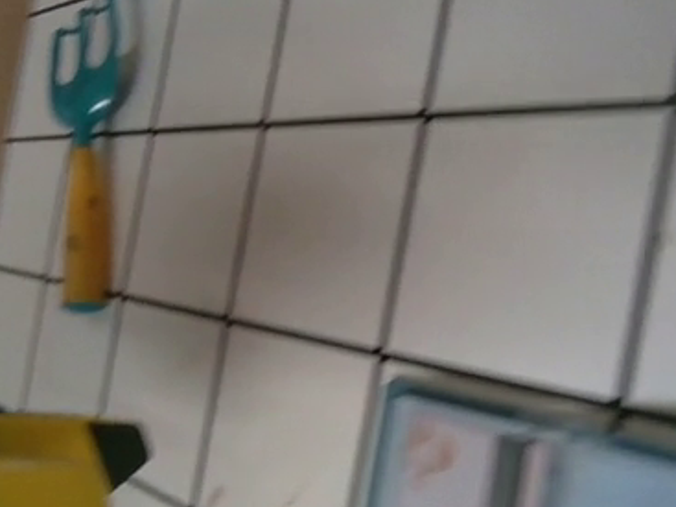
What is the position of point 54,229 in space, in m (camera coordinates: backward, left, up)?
(-0.504, 0.197, 0.016)

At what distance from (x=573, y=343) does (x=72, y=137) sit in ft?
1.138

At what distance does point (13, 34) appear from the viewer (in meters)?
0.640

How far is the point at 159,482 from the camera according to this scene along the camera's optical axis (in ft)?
1.249

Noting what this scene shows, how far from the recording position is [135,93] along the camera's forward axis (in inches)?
18.20

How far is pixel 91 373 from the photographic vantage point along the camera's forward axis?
17.40 inches

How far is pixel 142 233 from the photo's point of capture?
16.93 inches

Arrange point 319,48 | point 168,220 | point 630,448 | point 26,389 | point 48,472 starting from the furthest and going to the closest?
point 26,389 > point 168,220 > point 319,48 > point 630,448 > point 48,472

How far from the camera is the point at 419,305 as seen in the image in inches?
11.49

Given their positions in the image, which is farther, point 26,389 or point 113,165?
point 26,389

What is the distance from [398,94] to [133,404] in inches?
8.95

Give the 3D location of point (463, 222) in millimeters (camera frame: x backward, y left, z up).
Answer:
(-286, -48, 12)

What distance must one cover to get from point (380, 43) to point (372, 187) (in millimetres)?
65

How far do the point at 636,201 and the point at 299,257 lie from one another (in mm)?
153

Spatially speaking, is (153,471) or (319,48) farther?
(153,471)

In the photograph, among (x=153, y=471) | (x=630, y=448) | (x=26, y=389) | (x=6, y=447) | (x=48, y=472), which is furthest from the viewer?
(x=26, y=389)

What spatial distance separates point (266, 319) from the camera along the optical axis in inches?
13.71

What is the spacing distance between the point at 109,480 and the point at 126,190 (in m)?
0.225

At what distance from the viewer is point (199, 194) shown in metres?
0.400

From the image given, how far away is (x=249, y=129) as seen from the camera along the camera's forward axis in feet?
1.253

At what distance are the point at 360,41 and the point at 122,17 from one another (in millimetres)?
219

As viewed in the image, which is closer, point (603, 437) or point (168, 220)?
point (603, 437)

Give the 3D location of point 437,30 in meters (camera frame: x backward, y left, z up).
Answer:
(-0.312, -0.041, 0.091)
